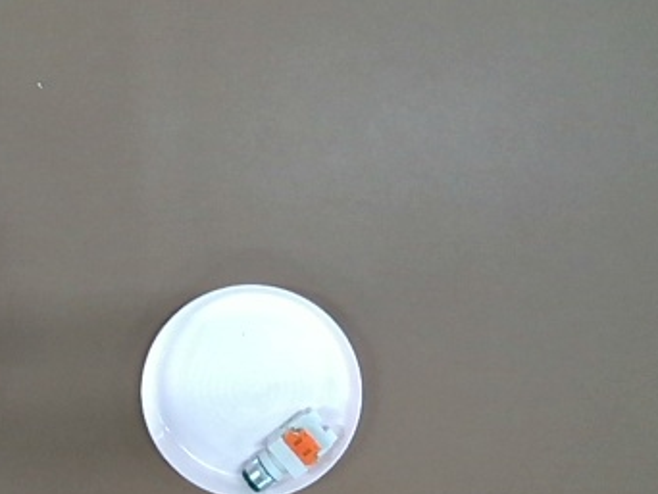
[request] Please tell me the depth of the spot at [245, 429] as seen from the camera. Give it in centimeters. Use a full sentence.
[reply] The spot at [245, 429] has a depth from the camera of 62.6 cm.
[request] What's the distance from my viewpoint to the spot at [56, 289], in centimeters? Use a full sentence.
[reply] The z-distance from the camera to the spot at [56, 289] is 61.2 cm.
[request] Give me the range from the camera to the spot at [657, 152]. Give it in centimeters. Use a full sentence.
[reply] The picture puts the spot at [657, 152] at a depth of 64.6 cm.
[request] Work out how far the spot at [378, 98] is from the camera's viewpoint. Give it in centimeters. Use a full sentence.
[reply] The camera sees the spot at [378, 98] at a depth of 62.6 cm.
[request] Is the spot at [447, 122] less than 100 cm out from the lens? True or false?
[reply] true
[request] Please give distance of the spot at [264, 395] from the spot at [472, 318]. Give it in centimeters. Use a full sentence.
[reply] The Euclidean distance from the spot at [264, 395] to the spot at [472, 318] measures 18.7 cm.
[request] Calculate the distance from the spot at [657, 152] to the spot at [378, 98]. Give it in centimeters. Use a full sentence.
[reply] distance from the spot at [657, 152] to the spot at [378, 98] is roughly 23.2 cm
